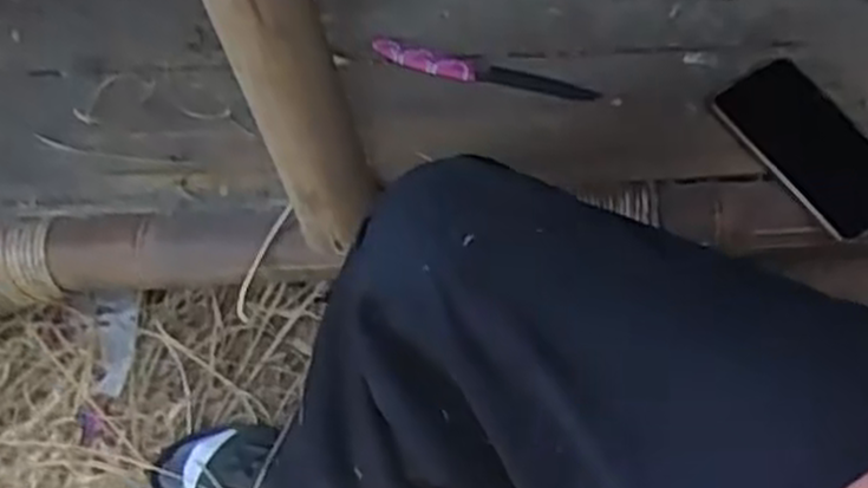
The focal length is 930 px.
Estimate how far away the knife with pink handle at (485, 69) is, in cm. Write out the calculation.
Edges: (371, 47), (601, 96)
Actual size ~ 19.6 cm
Size in the image = sqrt((601 - 371)**2 + (96 - 47)**2) = 235 px
Distance from the camera = focal length * actual size / size in the image = 930 * 19.6 / 235 = 77.6 cm
